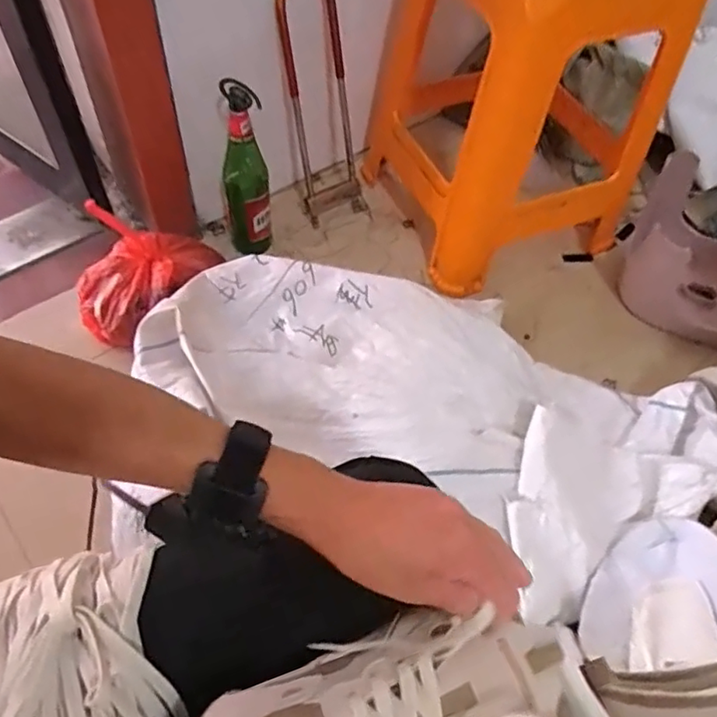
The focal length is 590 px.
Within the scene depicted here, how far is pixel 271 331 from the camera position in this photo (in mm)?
812

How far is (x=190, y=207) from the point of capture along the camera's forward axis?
50.25 inches

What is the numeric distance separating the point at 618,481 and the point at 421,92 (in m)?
0.755

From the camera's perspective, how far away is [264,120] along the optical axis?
997 mm

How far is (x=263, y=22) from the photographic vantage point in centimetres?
84.2

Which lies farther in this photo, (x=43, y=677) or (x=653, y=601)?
(x=653, y=601)

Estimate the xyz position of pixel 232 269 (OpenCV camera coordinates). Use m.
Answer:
(-0.178, -0.125, 0.827)

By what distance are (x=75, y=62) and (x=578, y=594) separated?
3.286 feet

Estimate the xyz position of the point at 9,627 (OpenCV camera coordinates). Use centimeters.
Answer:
(-20.0, 15.4, 33.1)

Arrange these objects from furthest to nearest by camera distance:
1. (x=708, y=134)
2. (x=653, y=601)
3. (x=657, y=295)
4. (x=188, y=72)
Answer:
(x=708, y=134) > (x=657, y=295) > (x=188, y=72) > (x=653, y=601)

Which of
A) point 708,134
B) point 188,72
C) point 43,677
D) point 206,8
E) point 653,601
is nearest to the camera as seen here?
point 43,677

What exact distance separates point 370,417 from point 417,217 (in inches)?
17.68

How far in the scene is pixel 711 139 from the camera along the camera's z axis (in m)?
1.174

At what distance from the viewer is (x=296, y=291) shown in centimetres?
83.3

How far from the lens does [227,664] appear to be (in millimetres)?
341

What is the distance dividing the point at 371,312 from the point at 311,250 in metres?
0.273

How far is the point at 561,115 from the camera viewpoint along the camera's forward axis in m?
1.153

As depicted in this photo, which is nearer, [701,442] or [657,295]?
[701,442]

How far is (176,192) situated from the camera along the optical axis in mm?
1228

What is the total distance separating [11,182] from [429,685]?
106.8cm

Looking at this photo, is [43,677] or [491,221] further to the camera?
[491,221]

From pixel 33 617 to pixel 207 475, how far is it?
159mm

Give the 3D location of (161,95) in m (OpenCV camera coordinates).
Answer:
(-0.323, -0.431, 0.967)
